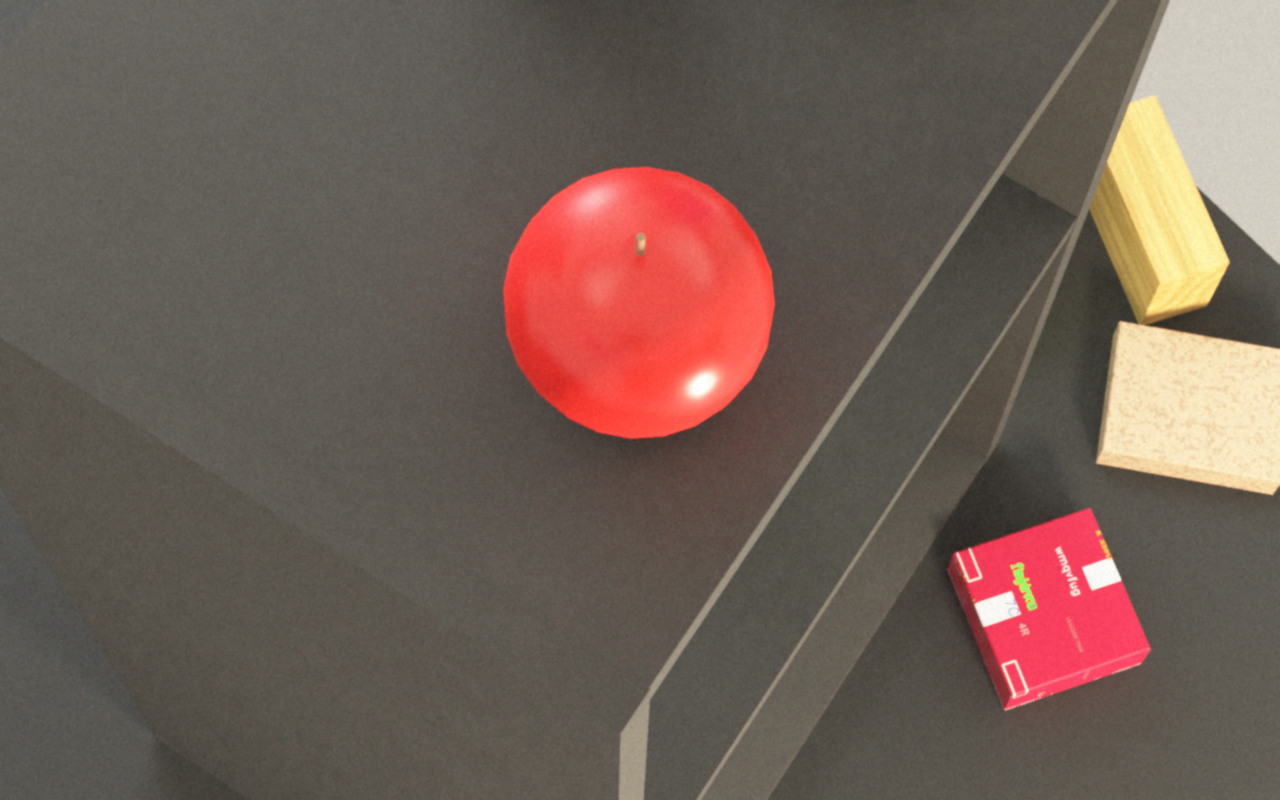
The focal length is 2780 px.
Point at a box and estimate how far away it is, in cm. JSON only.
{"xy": [1047, 608], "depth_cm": 141.0}
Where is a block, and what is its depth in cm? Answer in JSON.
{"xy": [1156, 220], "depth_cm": 145.5}
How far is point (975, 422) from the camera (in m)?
1.423
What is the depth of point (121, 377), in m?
0.820
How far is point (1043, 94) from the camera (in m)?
0.858
